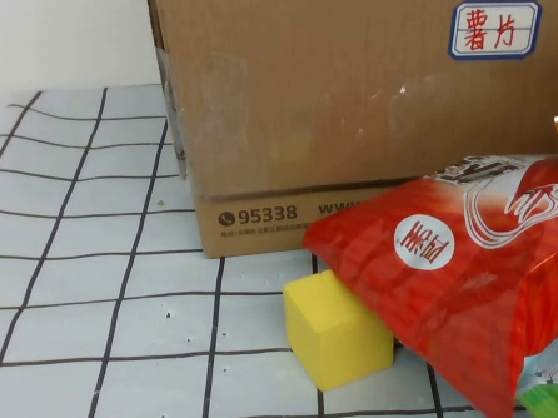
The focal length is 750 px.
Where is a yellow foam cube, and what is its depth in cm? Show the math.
Location: (340, 343)
Edges: (315, 274), (356, 379)
Apparent size = sqrt((356 - 315)^2 + (379 - 274)^2) = 113 px
Physical size: about 4.6 cm
Depth = focal length * physical size / apparent size = 750 * 4.6 / 113 = 30.5 cm
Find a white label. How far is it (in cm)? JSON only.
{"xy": [424, 239], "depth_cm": 27.2}
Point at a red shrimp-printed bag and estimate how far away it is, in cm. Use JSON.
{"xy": [479, 258], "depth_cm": 24.6}
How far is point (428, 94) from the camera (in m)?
0.34
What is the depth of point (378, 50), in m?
0.32
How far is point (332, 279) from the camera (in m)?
0.31
